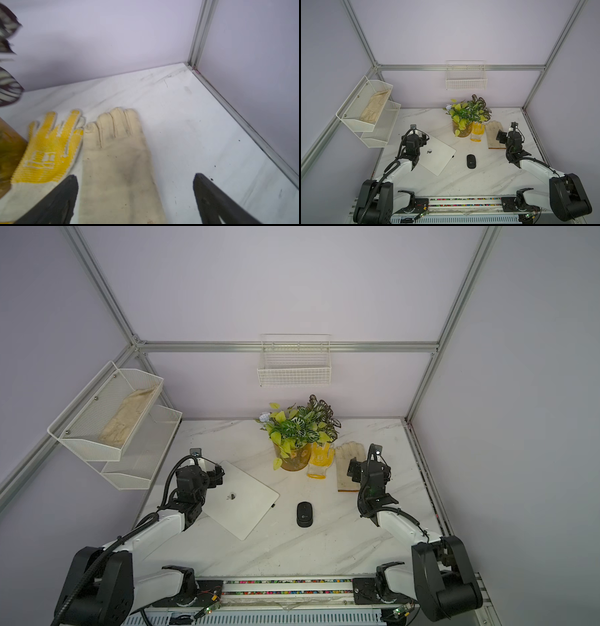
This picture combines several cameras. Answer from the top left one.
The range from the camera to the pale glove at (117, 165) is 229 millimeters.
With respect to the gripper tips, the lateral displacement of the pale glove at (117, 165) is 31 millimeters left.
